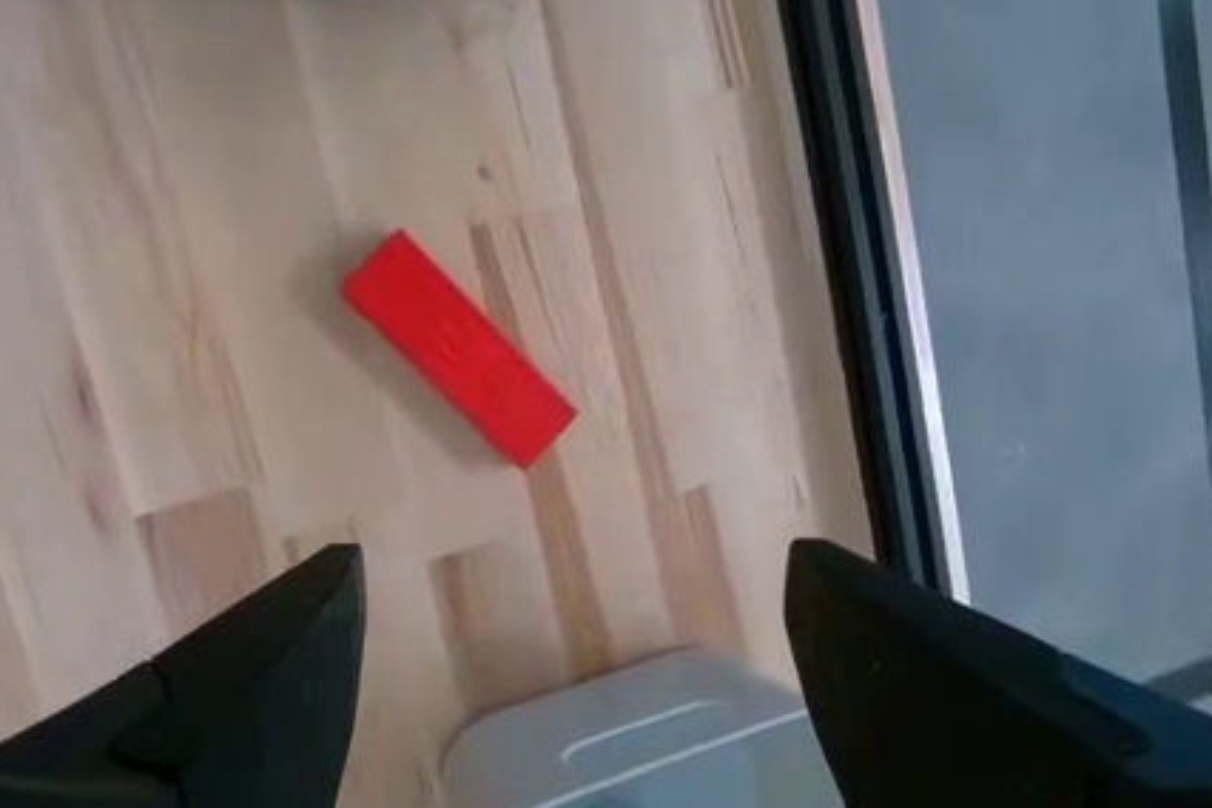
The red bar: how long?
3.6 inches
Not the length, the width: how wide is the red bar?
1.2 inches
